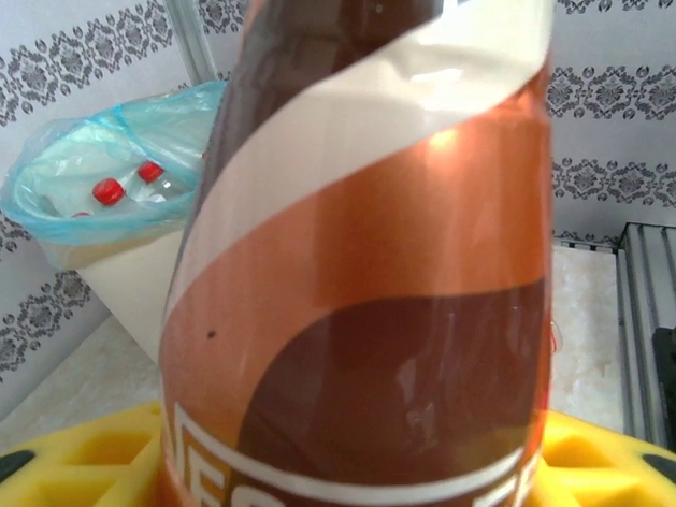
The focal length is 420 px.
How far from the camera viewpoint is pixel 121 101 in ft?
2.127

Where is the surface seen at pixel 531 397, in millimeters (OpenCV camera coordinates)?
(26, 19, 57)

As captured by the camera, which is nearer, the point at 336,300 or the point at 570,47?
the point at 336,300

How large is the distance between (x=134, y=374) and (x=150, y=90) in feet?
1.487

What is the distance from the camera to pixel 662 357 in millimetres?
469

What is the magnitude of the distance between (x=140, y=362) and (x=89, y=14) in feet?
1.618

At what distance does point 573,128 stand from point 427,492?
671 mm

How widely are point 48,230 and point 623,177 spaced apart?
71.0cm

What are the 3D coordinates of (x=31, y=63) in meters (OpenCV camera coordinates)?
(-0.389, -0.241, 0.526)

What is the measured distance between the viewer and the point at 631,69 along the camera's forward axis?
0.529m

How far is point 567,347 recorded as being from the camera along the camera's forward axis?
0.510 m

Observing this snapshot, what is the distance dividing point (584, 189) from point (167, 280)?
24.09 inches

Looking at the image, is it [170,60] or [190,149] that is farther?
[170,60]

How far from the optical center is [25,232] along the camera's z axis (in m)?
0.548

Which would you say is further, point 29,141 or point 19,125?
point 19,125

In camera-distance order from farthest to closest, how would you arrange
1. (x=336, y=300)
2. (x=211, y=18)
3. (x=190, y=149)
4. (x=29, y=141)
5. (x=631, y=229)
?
(x=211, y=18), (x=631, y=229), (x=190, y=149), (x=29, y=141), (x=336, y=300)

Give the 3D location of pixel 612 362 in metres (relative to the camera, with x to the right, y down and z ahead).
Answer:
(0.316, 0.126, 0.487)

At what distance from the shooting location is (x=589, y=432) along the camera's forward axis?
0.233ft

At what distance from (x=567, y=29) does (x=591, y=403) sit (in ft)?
1.469

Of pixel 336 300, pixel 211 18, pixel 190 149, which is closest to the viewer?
pixel 336 300

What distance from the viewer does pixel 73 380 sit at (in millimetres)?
576

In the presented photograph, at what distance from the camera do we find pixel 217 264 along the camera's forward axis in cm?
5.4

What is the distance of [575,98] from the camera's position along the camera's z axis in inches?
22.64
